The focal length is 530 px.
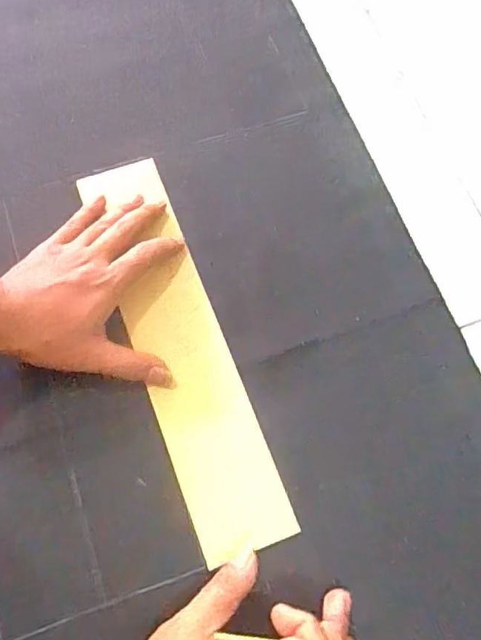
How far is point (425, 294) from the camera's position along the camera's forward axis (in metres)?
0.45

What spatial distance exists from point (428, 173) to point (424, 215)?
1.74 inches

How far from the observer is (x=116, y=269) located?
381mm

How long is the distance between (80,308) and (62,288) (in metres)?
0.02

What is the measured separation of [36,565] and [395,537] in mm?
285

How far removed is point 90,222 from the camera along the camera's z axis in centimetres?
40.8

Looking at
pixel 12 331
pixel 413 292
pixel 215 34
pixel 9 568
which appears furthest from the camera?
pixel 215 34

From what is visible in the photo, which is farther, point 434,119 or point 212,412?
point 434,119

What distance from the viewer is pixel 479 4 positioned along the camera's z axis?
21.14 inches

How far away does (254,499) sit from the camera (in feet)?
1.32

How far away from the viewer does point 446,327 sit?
1.469 ft

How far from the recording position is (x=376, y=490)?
471 millimetres

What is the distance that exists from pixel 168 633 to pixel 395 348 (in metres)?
0.26

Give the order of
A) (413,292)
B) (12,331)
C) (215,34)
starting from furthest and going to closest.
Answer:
(215,34)
(413,292)
(12,331)

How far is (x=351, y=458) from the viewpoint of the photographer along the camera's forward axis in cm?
46.9

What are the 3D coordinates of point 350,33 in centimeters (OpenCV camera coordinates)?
(10.9, -29.4, 52.9)

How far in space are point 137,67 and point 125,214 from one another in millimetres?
189

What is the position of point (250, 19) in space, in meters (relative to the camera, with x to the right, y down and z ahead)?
(0.009, -0.300, 0.503)

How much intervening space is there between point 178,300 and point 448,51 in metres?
0.38

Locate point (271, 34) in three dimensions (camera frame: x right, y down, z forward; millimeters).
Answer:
(30, -283, 503)

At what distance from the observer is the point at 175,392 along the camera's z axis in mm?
410

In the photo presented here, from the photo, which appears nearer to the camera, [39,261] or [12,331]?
[12,331]

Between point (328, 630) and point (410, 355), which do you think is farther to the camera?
point (410, 355)
